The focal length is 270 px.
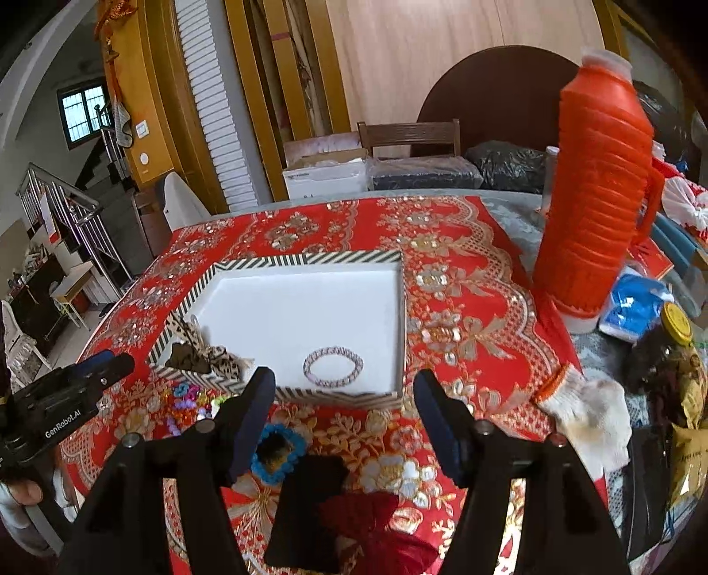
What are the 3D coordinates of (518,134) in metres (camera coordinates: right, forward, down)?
(0.769, 0.819, -0.732)

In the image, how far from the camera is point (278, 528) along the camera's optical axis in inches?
5.91

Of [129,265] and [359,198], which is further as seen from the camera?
[129,265]

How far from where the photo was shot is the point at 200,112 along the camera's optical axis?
926mm

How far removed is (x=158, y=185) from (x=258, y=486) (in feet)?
4.667

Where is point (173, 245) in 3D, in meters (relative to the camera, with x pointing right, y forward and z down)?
(-0.503, 0.687, -0.172)

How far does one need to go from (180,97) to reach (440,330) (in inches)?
57.42

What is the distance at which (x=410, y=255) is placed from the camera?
43.5cm

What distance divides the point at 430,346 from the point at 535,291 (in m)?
0.168

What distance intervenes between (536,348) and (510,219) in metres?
0.366

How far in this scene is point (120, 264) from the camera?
6.121ft

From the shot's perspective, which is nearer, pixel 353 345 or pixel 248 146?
pixel 353 345

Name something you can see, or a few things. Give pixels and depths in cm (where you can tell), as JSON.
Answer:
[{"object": "striped box", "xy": [400, 309]}, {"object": "white work glove", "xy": [583, 416]}, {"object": "tall orange thermos", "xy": [593, 189]}, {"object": "blue crocheted scrunchie", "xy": [277, 450], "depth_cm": 22.2}, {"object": "leopard-print bow", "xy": [207, 354], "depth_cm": 30.2}, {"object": "silver-grey hair tie", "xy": [332, 361]}]

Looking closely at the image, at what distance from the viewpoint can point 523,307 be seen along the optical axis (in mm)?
307

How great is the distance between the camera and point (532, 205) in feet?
1.772

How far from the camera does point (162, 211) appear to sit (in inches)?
44.54

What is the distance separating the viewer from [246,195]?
1.241 m

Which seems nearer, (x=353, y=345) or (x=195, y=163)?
(x=353, y=345)
